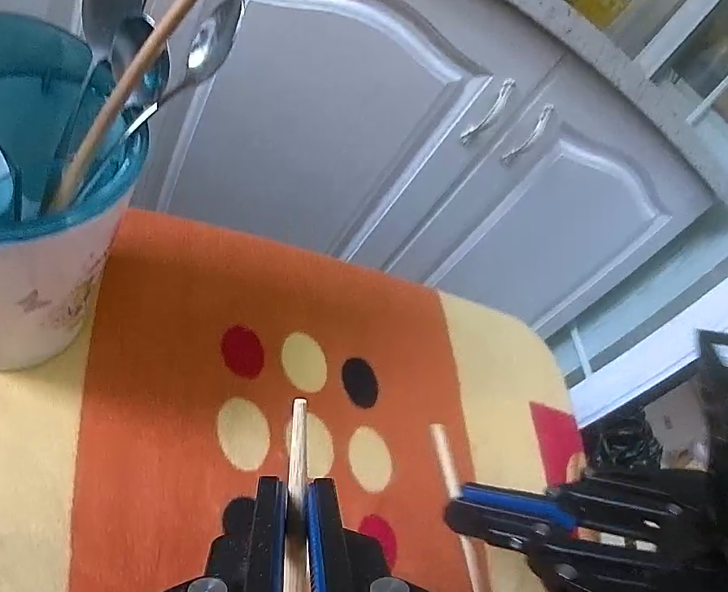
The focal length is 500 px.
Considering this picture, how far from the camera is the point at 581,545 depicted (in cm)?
17.3

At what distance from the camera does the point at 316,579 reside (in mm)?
77

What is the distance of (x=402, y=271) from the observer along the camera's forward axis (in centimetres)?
82.3

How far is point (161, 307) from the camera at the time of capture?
0.282 meters

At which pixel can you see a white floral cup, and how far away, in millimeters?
[15,300], 162 millimeters

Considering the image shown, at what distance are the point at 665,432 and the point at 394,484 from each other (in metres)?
1.905

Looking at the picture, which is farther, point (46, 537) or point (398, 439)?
point (398, 439)

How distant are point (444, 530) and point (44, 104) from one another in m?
0.333

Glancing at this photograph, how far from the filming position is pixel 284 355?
0.307m

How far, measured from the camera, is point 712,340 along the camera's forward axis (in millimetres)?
175

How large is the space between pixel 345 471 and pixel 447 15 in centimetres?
47.2

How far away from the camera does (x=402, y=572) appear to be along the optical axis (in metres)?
0.258

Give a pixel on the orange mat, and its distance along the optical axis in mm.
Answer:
(153, 495), 214 mm

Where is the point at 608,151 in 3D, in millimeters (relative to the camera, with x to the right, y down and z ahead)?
(358, -218, 649)

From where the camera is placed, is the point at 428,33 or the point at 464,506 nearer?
the point at 464,506

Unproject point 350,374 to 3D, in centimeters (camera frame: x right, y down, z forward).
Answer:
(-0.8, 5.1, 32.6)

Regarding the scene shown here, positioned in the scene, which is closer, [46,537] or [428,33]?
[46,537]

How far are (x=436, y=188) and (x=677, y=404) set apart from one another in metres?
1.889

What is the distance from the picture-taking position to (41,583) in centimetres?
15.9
